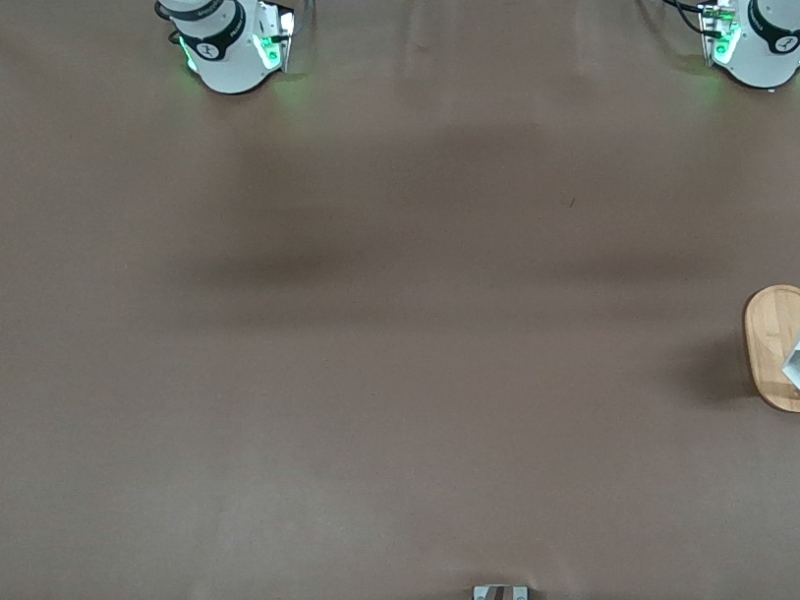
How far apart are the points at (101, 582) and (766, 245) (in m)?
1.229
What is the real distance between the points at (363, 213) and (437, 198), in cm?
14.3
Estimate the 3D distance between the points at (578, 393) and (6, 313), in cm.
102.0
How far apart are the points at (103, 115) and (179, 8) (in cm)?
33.2
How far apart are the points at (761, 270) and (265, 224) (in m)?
0.912
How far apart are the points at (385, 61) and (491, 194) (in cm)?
37.9
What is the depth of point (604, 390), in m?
1.071
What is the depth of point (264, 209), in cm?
121.2
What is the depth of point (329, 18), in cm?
136.7
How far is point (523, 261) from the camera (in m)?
1.159
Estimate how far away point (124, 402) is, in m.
1.084
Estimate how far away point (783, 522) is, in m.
0.996
